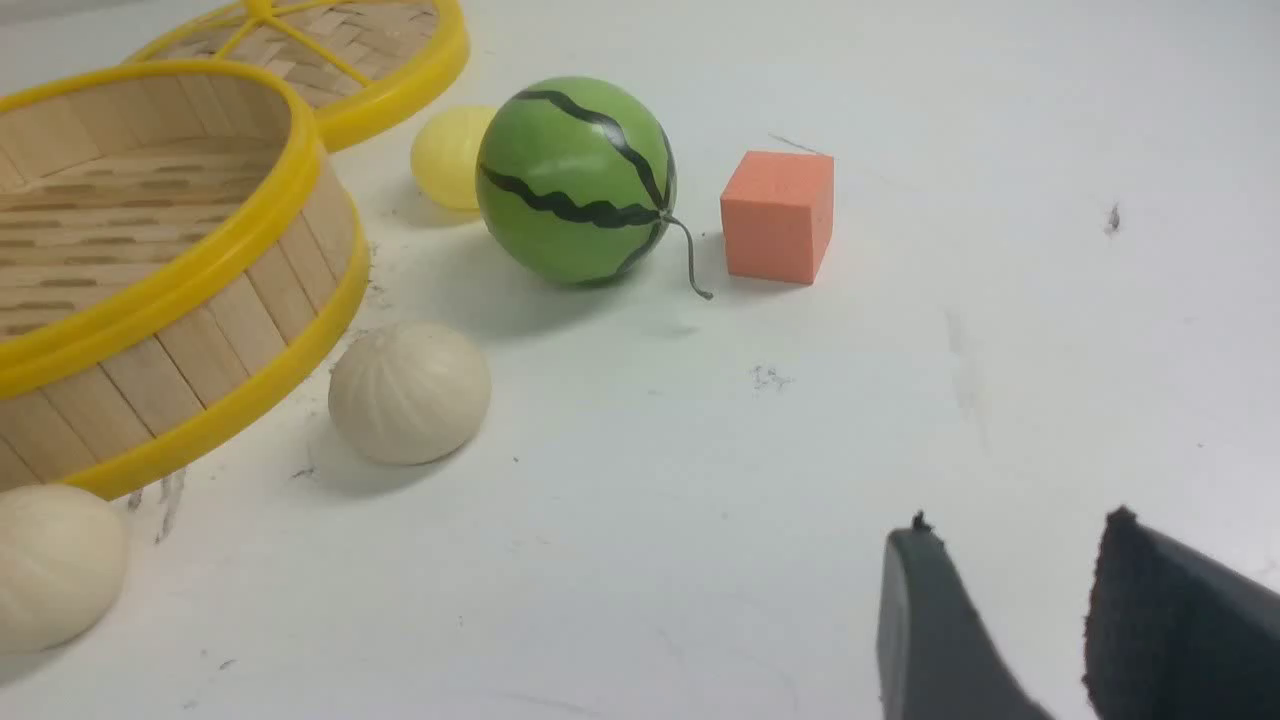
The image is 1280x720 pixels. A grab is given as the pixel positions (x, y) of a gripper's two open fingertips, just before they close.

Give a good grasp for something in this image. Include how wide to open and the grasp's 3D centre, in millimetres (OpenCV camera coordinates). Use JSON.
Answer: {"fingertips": [[316, 438], [522, 385]], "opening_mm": 73, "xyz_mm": [-83, 12, 318]}

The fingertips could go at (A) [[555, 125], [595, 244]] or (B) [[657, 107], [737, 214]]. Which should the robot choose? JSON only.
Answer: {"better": "A", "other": "slips"}

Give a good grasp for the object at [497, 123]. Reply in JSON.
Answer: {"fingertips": [[471, 221], [680, 134]]}

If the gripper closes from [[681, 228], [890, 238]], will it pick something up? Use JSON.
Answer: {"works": false, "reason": "blocked"}

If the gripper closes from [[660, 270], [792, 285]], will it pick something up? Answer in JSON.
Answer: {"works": false, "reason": "slips"}

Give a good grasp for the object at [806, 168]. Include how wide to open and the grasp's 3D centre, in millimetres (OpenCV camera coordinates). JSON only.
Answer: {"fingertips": [[713, 228], [854, 247]], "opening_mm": 58, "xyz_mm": [48, -55, 357]}

